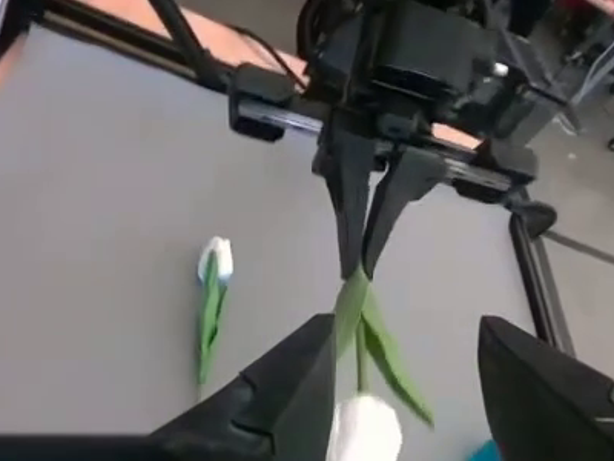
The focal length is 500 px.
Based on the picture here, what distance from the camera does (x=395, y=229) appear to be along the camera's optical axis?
2.156 ft

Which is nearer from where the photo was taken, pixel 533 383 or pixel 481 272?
pixel 533 383

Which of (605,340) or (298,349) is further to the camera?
(605,340)

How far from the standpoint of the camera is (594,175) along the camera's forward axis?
2.94 meters

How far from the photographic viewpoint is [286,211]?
0.60 m

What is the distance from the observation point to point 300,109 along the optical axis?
288mm

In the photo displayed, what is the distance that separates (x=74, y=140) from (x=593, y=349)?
214.7 cm

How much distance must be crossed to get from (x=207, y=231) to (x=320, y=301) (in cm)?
14.1

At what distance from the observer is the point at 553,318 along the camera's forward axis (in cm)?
66.5

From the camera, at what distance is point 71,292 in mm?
450

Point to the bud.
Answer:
[359,451]

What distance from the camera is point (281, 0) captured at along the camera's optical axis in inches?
100.07

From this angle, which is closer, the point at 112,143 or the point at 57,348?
the point at 57,348

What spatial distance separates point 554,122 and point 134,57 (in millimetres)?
3162

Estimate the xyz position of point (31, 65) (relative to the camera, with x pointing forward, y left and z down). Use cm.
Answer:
(57.7, 29.6, -17.8)

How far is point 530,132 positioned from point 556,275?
0.69m

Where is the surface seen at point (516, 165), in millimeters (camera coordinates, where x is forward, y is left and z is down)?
(282, -124, -39)

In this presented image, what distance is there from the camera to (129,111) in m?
0.59
